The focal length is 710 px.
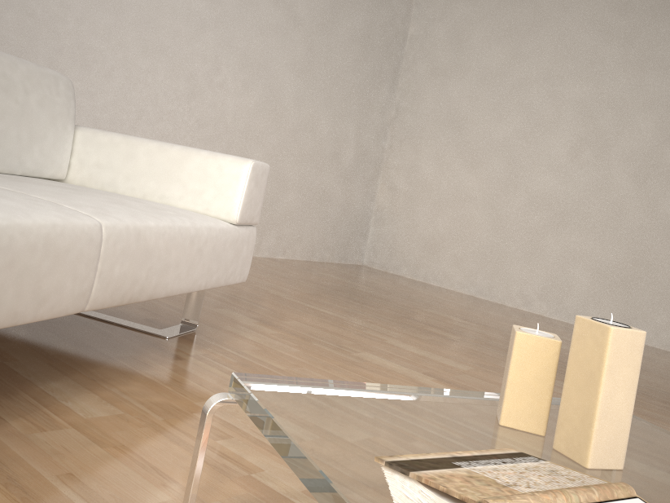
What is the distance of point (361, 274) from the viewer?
506 cm

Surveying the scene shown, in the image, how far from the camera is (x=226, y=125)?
439 centimetres

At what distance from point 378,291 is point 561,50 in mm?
2118

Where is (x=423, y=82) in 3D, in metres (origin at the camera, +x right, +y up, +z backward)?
(0.70, 1.32, -5.48)

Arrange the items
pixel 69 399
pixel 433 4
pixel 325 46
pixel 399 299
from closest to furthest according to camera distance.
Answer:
pixel 69 399
pixel 399 299
pixel 325 46
pixel 433 4

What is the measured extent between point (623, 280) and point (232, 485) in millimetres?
3727

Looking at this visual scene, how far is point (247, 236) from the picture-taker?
2.24m

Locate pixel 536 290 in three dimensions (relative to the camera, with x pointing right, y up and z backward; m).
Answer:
(1.34, -0.25, -4.83)

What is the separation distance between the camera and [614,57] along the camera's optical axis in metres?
4.54

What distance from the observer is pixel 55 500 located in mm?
1130

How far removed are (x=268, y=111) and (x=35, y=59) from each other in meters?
1.60

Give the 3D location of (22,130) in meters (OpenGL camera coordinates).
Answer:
(-0.91, 0.35, -2.04)

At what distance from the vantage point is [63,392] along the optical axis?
1580mm

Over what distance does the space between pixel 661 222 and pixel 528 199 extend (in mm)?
868

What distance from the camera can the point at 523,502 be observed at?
64 centimetres

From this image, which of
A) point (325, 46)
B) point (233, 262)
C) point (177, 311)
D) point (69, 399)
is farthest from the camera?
point (325, 46)

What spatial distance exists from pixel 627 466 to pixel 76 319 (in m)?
1.68

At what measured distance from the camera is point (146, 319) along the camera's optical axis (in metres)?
2.40

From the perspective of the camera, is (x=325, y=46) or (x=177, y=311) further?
(x=325, y=46)

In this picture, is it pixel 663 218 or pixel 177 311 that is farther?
pixel 663 218

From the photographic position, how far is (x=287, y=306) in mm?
3171

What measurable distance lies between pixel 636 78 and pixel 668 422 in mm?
2709

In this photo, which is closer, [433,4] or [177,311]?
[177,311]
